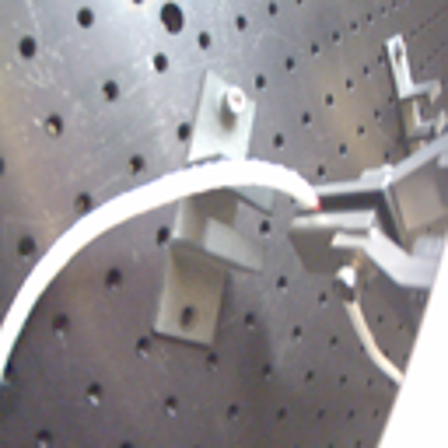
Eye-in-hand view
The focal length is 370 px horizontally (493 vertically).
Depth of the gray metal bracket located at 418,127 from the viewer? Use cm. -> 27.1 centimetres.
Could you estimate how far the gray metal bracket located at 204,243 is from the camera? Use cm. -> 12.6 centimetres.
